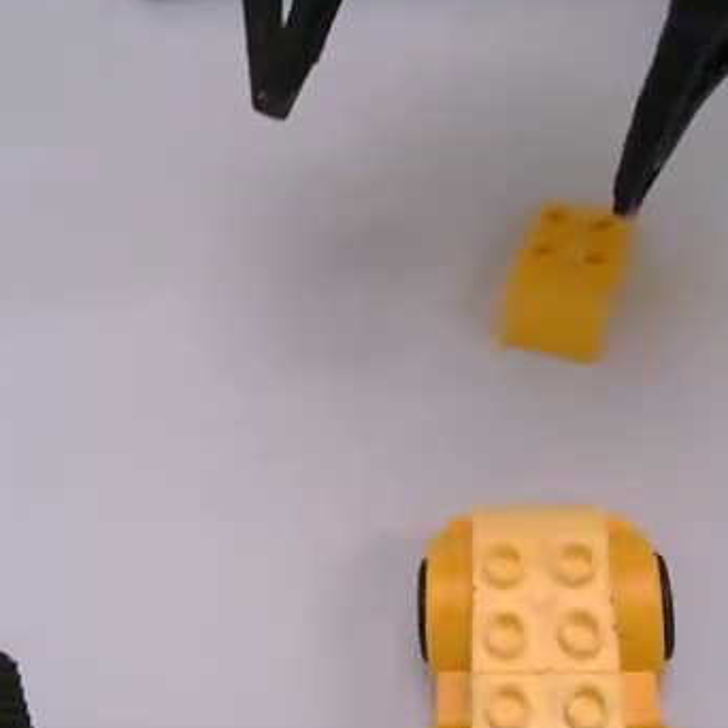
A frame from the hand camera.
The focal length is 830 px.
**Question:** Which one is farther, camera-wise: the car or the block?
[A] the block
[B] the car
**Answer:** A

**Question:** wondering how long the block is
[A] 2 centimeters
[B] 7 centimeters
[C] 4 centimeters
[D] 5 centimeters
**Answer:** D

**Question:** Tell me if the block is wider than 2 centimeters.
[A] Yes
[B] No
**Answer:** A

